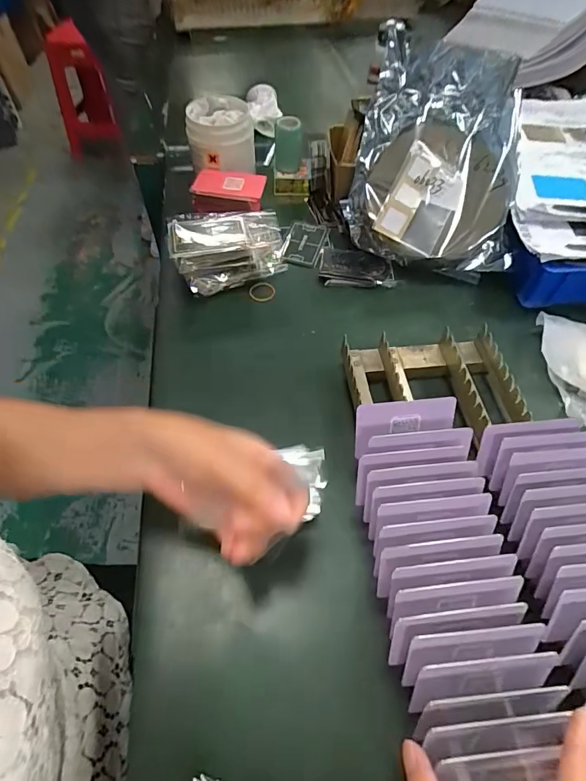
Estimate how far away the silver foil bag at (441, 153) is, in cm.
53.6
